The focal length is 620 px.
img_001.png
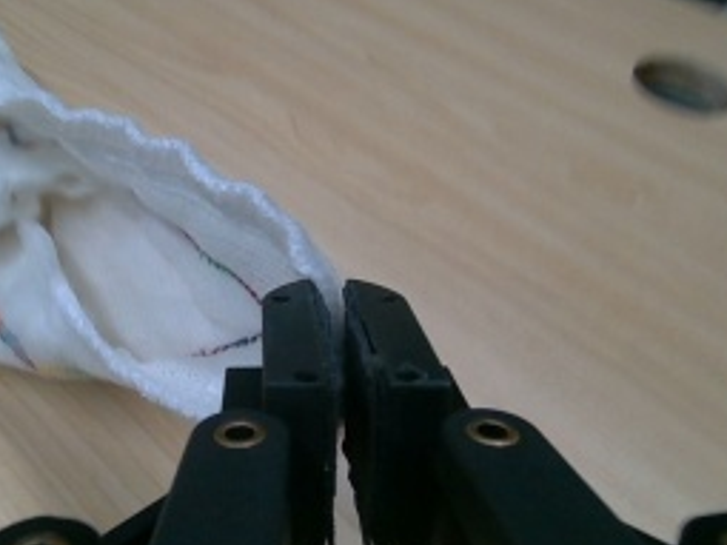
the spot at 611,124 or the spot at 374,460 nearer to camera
The spot at 374,460
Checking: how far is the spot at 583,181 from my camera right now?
28.0 centimeters
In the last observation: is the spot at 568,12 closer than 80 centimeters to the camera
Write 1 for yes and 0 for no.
1
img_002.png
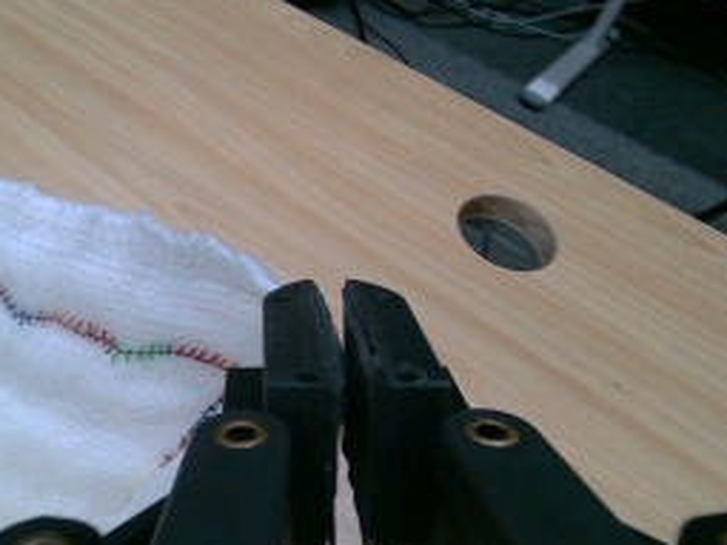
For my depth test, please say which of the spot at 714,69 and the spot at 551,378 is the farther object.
The spot at 714,69
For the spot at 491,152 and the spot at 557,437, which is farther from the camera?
The spot at 491,152
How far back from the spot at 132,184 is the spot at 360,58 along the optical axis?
10.6 centimeters
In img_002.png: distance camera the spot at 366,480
8.1 centimeters
